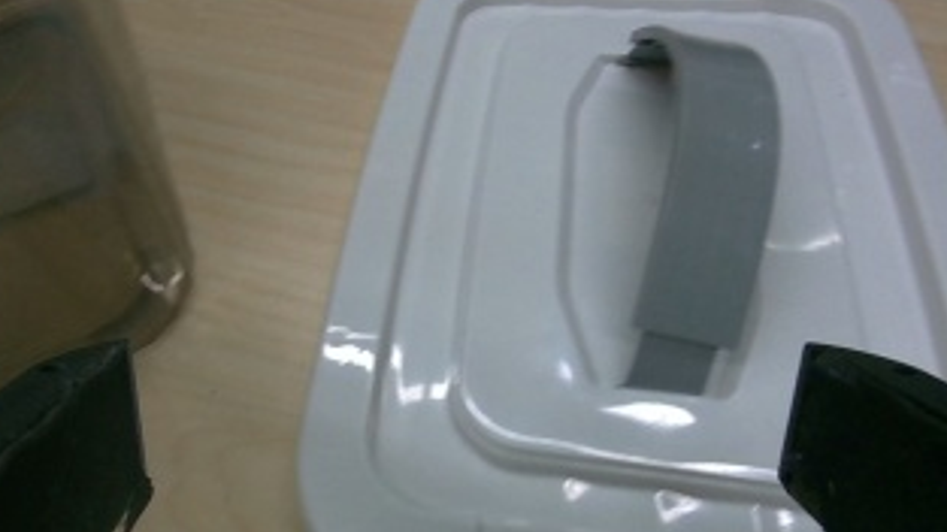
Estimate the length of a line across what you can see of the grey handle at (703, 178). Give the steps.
True span: about 8.9 cm
Endpoints: (703, 40), (703, 388)
Span in pixels = 388 - 40 = 348 px
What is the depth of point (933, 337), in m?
0.170
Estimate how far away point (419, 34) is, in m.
0.252
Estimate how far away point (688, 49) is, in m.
0.167
